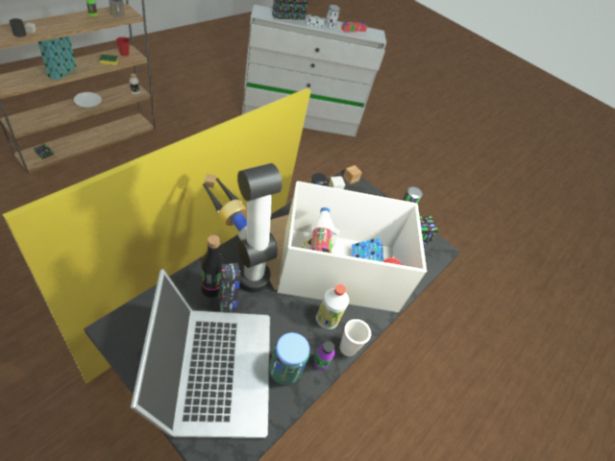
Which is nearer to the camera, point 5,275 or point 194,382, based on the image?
point 194,382

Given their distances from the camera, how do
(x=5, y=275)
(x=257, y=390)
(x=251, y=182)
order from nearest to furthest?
1. (x=251, y=182)
2. (x=257, y=390)
3. (x=5, y=275)

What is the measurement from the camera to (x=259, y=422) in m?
1.07

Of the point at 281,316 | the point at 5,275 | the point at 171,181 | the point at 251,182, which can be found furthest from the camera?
the point at 5,275

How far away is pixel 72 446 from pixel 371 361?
134.4cm

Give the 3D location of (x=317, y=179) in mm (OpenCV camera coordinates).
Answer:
(34, -173, 1489)

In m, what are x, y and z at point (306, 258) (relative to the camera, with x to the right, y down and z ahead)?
(-0.004, 0.077, 1.195)

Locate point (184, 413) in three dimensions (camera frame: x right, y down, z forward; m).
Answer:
(-0.291, 0.435, 1.050)

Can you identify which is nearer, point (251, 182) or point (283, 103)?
point (251, 182)

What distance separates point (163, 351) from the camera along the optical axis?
101.9 cm

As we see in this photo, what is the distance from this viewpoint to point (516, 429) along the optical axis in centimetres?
212.3

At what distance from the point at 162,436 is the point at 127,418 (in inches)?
6.66

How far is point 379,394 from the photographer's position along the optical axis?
2.11m

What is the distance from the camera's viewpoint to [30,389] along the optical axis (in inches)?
72.39

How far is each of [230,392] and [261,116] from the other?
96.1 cm

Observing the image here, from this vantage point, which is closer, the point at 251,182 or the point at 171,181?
the point at 251,182

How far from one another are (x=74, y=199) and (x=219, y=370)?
2.012 ft

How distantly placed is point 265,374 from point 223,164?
2.623 feet

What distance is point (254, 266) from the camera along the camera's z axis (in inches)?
49.04

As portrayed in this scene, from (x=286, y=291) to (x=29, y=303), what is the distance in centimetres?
146.5

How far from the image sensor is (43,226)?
3.920 ft

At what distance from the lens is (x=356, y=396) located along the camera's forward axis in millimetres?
2082

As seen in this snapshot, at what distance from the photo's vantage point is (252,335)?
1.21 meters
